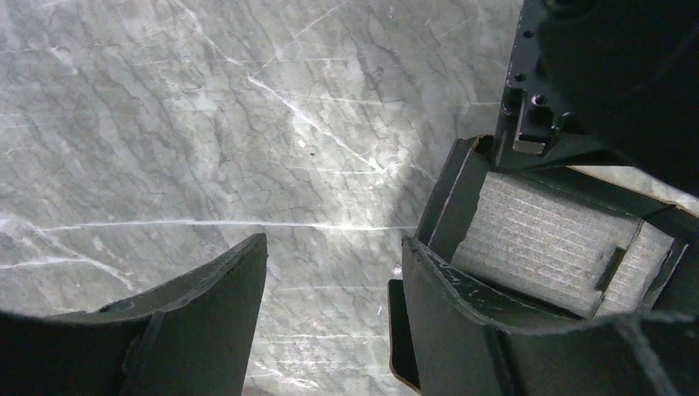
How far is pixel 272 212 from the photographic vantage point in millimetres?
215

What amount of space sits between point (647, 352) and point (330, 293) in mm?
204

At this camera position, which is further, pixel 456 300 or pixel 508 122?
pixel 508 122

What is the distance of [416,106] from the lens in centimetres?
20.8

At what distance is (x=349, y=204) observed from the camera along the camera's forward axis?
0.217m

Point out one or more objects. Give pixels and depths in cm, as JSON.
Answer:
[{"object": "box", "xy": [462, 199], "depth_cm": 19.7}]

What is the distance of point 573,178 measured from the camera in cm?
21.3

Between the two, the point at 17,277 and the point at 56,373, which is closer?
the point at 56,373

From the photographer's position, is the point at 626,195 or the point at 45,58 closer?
the point at 45,58

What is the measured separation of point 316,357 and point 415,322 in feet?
0.466

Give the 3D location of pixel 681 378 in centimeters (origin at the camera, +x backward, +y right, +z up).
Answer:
(-3.1, 2.9, -1.5)

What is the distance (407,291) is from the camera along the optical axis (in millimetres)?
133

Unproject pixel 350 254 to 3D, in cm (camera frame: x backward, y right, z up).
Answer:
(-22.3, 0.1, -3.4)

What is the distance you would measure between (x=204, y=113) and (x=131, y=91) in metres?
0.041

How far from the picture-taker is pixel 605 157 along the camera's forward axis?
0.148 metres

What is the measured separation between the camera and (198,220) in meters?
0.213

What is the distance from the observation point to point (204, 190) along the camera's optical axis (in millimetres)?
210

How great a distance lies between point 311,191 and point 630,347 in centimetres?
18.7
